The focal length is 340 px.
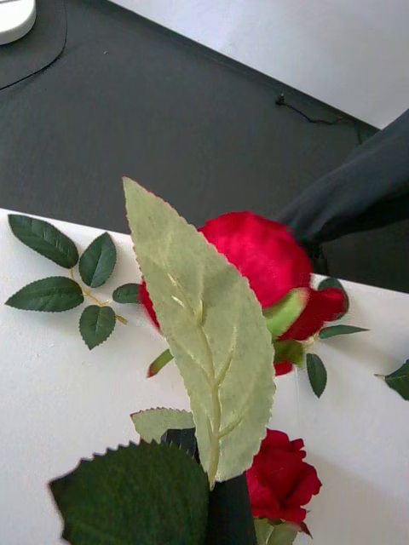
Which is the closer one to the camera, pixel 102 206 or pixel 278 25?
pixel 102 206

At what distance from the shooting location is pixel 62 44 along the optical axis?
1.36 meters

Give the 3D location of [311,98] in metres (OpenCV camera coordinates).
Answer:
(0.630, -1.013, 1.922)

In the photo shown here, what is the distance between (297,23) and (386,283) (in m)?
1.32

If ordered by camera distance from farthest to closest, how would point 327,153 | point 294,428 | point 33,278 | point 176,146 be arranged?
point 327,153 > point 176,146 > point 294,428 > point 33,278

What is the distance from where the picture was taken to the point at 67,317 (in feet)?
0.95

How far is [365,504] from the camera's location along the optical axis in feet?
1.12

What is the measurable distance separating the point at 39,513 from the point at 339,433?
0.957ft

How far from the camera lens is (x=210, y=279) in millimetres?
82

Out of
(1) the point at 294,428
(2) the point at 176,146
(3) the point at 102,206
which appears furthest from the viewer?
(2) the point at 176,146

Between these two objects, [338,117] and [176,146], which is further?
[338,117]

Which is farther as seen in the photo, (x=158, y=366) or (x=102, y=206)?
(x=102, y=206)

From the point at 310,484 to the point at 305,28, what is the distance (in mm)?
1928

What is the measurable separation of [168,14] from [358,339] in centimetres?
177.6

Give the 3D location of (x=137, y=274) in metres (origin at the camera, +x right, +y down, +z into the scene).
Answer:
(-0.064, 0.002, 0.332)

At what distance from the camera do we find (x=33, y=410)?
0.845 ft

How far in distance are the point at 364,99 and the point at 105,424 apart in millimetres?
2242

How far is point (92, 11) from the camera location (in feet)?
4.89

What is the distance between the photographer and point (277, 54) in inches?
67.19

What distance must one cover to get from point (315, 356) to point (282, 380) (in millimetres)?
46

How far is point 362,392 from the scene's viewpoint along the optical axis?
1.282 ft

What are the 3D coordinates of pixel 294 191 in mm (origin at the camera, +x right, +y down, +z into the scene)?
(438, -391, 1596)

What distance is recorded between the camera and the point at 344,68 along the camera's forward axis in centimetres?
175.8
